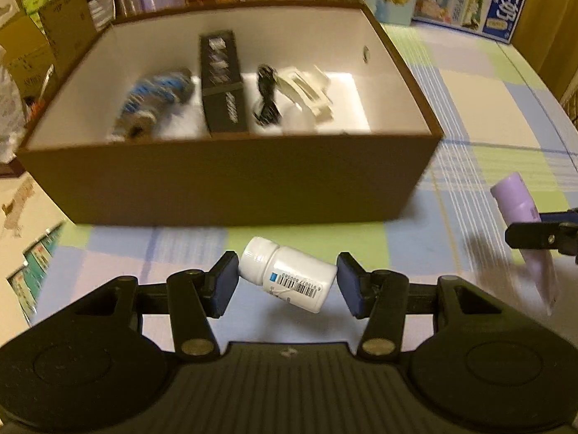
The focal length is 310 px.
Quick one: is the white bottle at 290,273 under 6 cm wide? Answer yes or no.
Yes
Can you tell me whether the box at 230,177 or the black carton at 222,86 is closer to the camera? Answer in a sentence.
Of the box at 230,177 and the black carton at 222,86, the shallower in depth is the box.
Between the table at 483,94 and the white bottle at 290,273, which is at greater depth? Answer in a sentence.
Of the table at 483,94 and the white bottle at 290,273, the one with the larger depth is the table.
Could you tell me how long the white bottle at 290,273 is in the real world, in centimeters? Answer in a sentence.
The estimate for the length of the white bottle at 290,273 is 4.5 cm.
